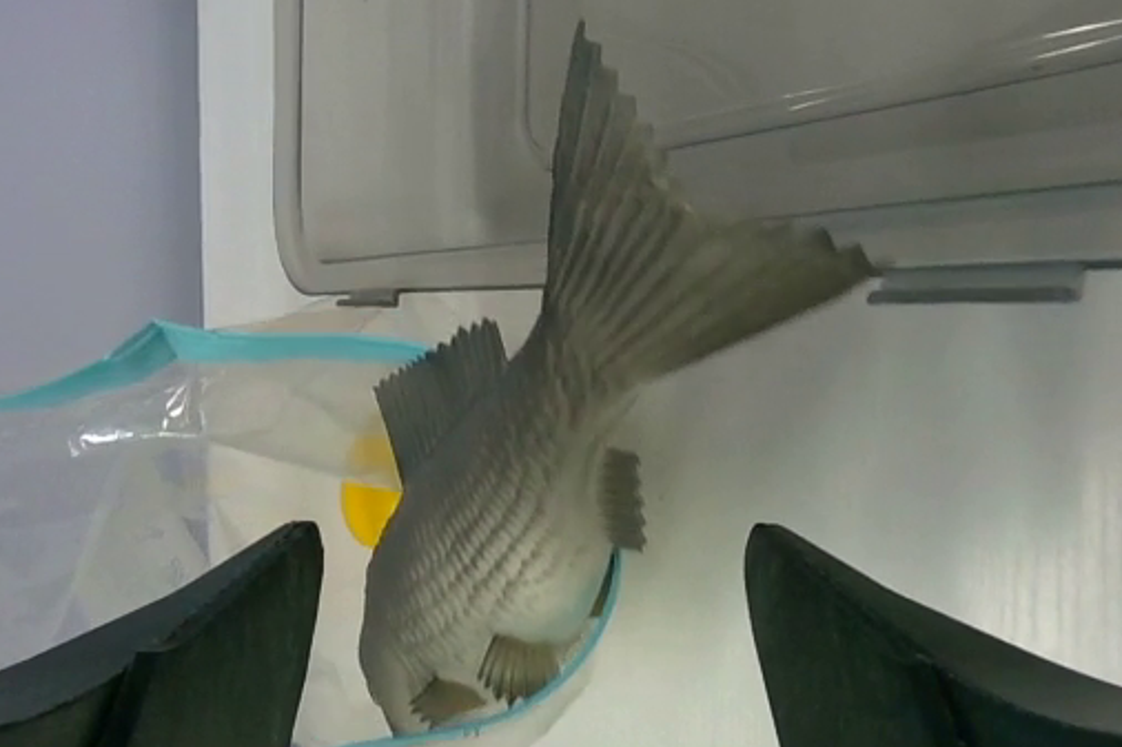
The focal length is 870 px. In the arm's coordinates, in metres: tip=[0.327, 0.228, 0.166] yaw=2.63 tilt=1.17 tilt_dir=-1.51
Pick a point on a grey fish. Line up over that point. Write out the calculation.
Grey fish: pixel (513, 499)
Spot straight below the gripper: (968, 498)
Error right in the image ~ -0.017 m
Error up in the image ~ 0.006 m
Image right, in the arm's axes = (cos(yaw), sin(yaw)) = (cos(2.63), sin(2.63)) = (-0.872, 0.490)
Image up, in the arm's axes = (-sin(yaw), cos(yaw)) = (-0.490, -0.872)
Move = error right * image right + error up * image up = -0.017 * (-0.872, 0.490) + 0.006 * (-0.490, -0.872) = (0.012, -0.014) m
Target = tip + move = (0.327, 0.228) + (0.012, -0.014) = (0.339, 0.214) m
Length of the move = sqrt(0.012**2 + (-0.014)**2) = 0.018 m
Already lined up (within 0.02 m)? 0.018 < 0.02, so yes
